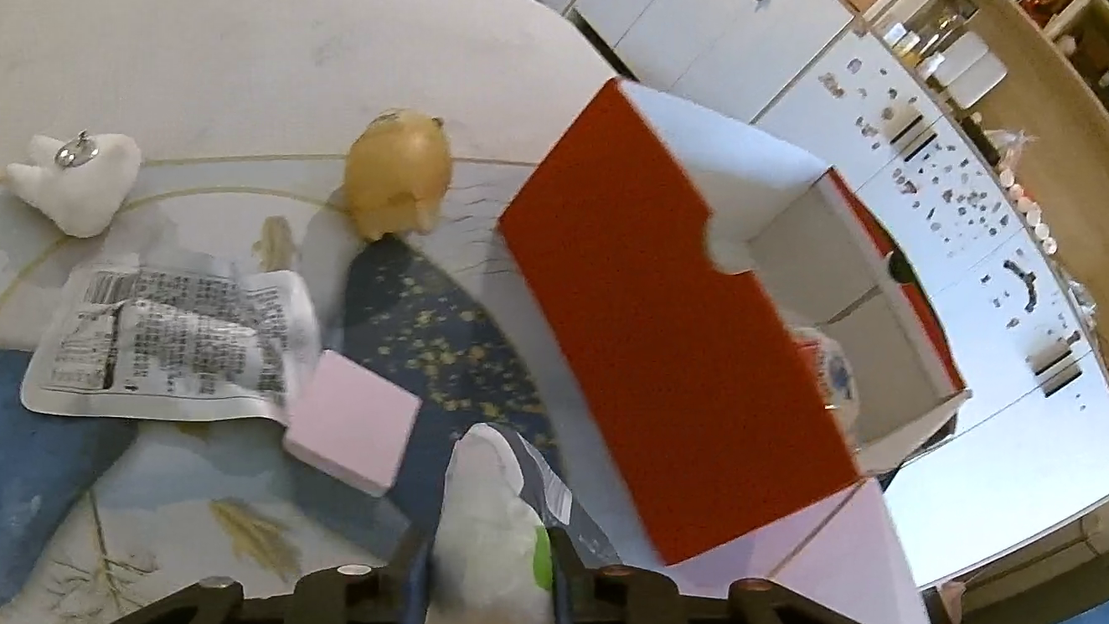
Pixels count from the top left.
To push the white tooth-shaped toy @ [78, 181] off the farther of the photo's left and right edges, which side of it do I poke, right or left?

left

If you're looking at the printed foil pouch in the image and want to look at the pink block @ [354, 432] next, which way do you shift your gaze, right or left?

right

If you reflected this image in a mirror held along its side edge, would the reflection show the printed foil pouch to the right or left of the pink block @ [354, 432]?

right

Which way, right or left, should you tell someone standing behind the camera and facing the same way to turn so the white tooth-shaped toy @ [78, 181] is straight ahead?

left

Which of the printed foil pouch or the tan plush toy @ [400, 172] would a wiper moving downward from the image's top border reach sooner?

the tan plush toy

